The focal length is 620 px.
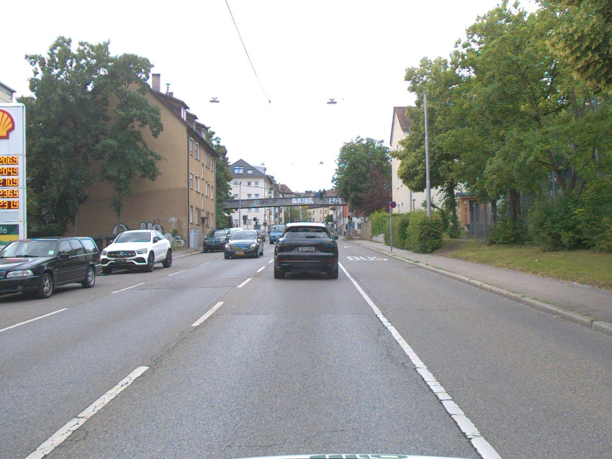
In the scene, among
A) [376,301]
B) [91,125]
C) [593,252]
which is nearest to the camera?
[376,301]

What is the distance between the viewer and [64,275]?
51.4 ft

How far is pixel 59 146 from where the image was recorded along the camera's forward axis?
47.6m

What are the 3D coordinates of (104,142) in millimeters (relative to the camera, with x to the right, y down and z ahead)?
(-15082, -6228, 46750)

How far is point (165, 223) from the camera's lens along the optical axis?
52050 millimetres

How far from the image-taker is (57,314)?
39.7ft

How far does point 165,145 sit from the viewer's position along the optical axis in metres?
52.3

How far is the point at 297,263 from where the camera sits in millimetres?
17704

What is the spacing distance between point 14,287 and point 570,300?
11815 millimetres

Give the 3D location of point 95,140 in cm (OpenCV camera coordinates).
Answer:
(-1642, -663, 4879)

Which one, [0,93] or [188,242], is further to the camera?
[188,242]

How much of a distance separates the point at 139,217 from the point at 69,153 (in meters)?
7.27

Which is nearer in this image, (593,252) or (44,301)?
(44,301)

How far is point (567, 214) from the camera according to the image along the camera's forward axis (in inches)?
885

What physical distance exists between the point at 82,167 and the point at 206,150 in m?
13.4

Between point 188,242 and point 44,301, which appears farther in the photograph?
point 188,242

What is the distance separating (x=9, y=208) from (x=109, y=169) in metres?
23.0

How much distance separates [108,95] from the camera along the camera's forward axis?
47.5m

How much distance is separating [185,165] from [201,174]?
6558mm

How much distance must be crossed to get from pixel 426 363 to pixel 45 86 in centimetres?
4641

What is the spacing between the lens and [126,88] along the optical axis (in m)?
48.9

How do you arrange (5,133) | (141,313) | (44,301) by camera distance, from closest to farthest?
(141,313) < (44,301) < (5,133)

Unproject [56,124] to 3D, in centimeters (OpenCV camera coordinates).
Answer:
(-2034, -817, 5103)
